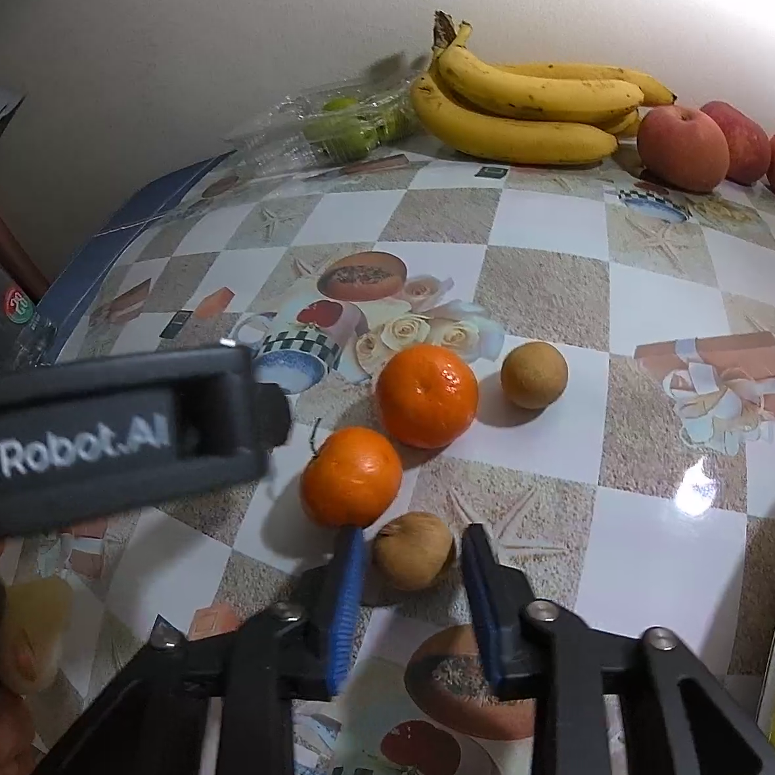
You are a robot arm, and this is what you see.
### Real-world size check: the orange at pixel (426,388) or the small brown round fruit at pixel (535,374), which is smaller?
The small brown round fruit.

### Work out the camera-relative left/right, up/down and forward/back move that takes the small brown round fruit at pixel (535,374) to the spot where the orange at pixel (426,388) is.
3.9 cm left, 0.6 cm down and 0.4 cm back.

